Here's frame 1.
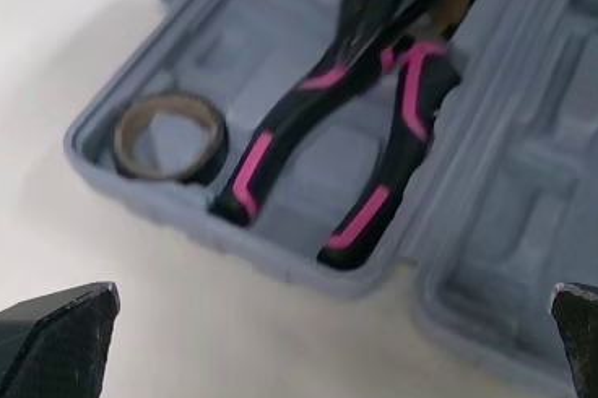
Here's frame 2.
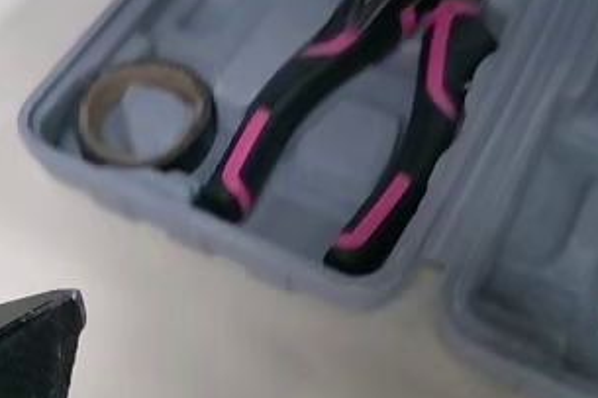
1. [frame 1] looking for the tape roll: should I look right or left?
left
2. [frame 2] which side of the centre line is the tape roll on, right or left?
left
